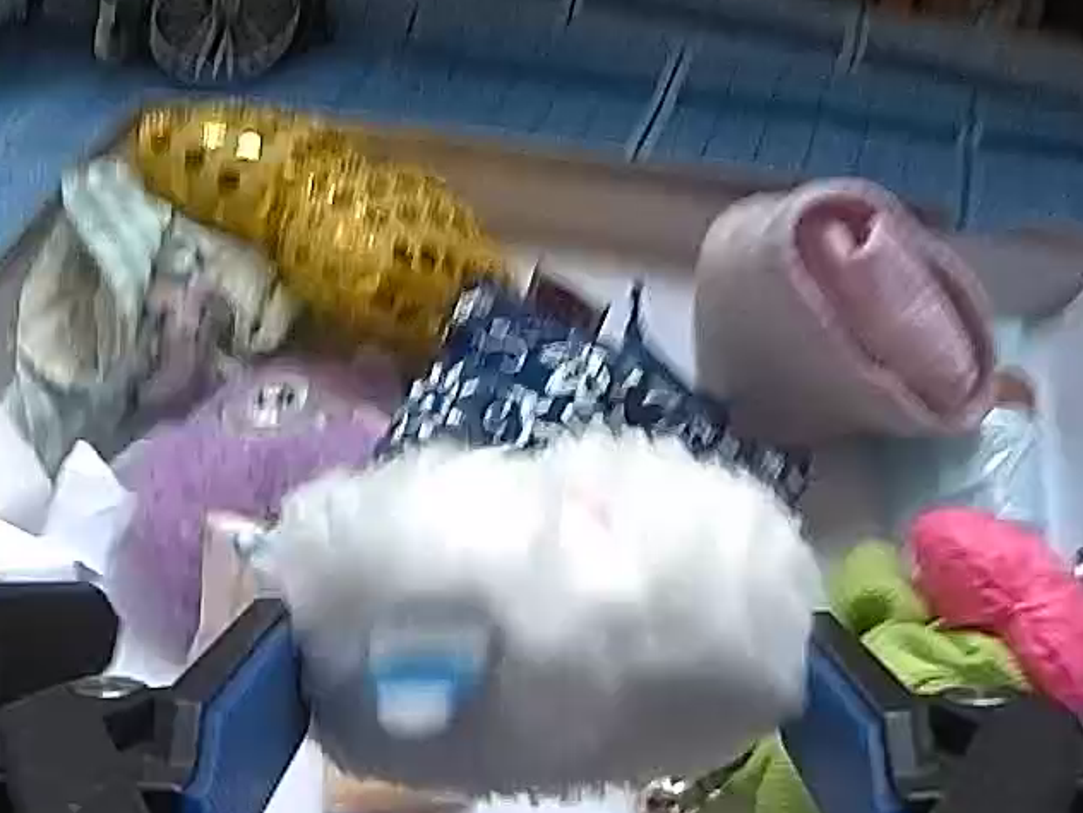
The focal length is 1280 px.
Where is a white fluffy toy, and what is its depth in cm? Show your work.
Position in the image: (588, 611)
Endpoints: (297, 639), (822, 587)
Apparent size = sqrt((822 - 297)^2 + (639 - 587)^2) = 528 px
Actual size ≈ 5.3 cm
Depth = focal length * actual size / apparent size = 1280 * 5.3 / 528 = 12.8 cm
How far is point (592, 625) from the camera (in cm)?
12.0
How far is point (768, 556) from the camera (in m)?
0.13
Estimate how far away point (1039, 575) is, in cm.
20.1
